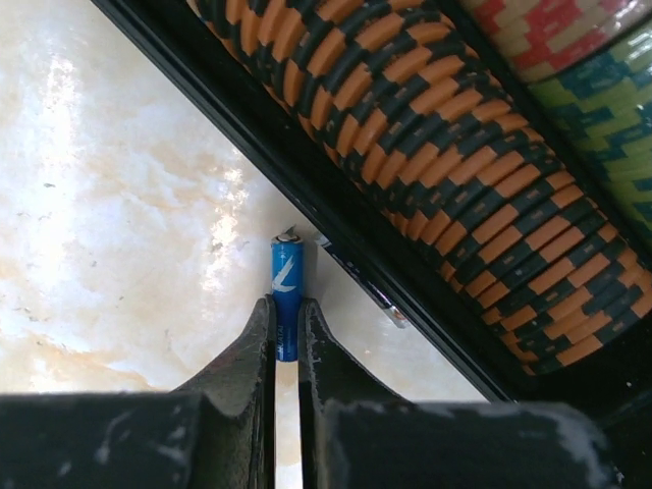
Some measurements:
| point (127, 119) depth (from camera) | 13.0 cm. |
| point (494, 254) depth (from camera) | 10.3 cm. |
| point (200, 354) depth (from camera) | 15.7 cm. |
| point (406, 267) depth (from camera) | 11.5 cm. |
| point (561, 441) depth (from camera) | 3.3 cm. |
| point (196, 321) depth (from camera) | 15.3 cm. |
